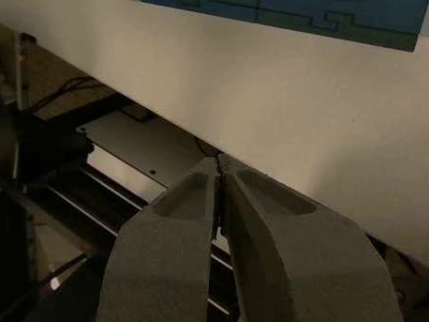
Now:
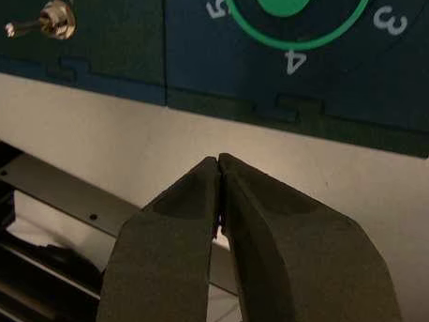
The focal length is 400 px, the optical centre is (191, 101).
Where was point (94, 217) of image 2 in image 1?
[153, 172]
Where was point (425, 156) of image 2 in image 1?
[411, 50]
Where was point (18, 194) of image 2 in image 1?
[95, 146]
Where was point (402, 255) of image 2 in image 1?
[407, 183]
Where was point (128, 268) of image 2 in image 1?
on the gripper
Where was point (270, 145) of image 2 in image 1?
[314, 88]
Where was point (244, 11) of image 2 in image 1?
out of view
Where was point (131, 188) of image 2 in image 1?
[201, 123]
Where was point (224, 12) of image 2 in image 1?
out of view
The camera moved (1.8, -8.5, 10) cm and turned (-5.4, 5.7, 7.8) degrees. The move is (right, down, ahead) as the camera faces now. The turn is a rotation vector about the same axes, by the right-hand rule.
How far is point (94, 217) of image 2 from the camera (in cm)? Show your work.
In image 1: (153, 172)
Lens distortion: small
Corrected for the turn = (153, 172) rotated by (5.4, -5.7, -7.8) degrees = (121, 142)
Shift in y = 142 - 217 = -75 px
Pixels from centre = 142 - 101 = 41 px
Depth = (focal length × move down - pixels from centre × move ahead) / shift = (400 × (-8.5) - 41 × 10) / (-75) = (-3400 - 410) / (-75) = -3810 / (-75) = 50.8 cm
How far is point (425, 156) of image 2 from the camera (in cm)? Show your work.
In image 1: (411, 50)
Lens distortion: small
Corrected for the turn = (411, 50) rotated by (5.4, -5.7, -7.8) degrees = (354, -12)
Shift in y = -12 - 156 = -168 px
Pixels from centre = -12 - 101 = -113 px
Depth = (focal length × move down - pixels from centre × move ahead) / shift = (400 × (-8.5) - (-113) × 10) / (-168) = (-3400 - (-1130)) / (-168) = -2270 / (-168) = 13.5 cm
